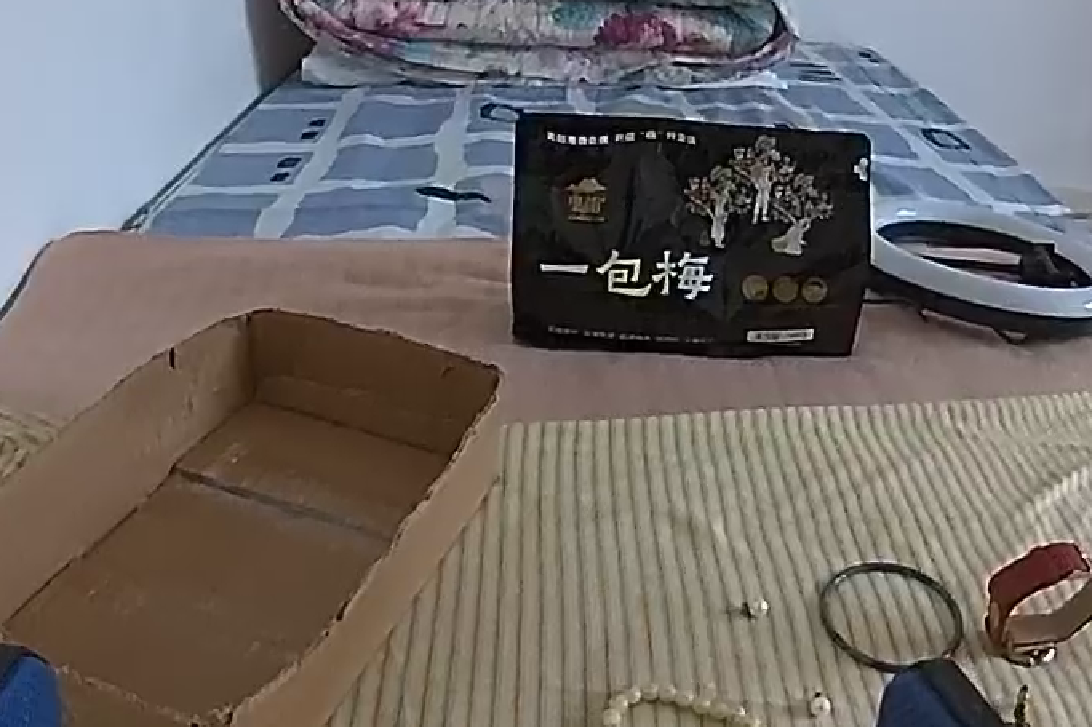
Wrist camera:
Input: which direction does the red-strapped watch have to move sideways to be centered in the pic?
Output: left
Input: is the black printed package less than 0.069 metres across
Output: nope
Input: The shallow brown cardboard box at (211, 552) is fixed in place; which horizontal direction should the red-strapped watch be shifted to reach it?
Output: left
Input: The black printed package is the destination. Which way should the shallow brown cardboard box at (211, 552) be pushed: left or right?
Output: right
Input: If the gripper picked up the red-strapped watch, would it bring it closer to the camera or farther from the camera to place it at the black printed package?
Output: farther
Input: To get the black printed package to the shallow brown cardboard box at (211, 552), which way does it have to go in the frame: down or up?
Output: down
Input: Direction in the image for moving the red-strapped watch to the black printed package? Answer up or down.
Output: up
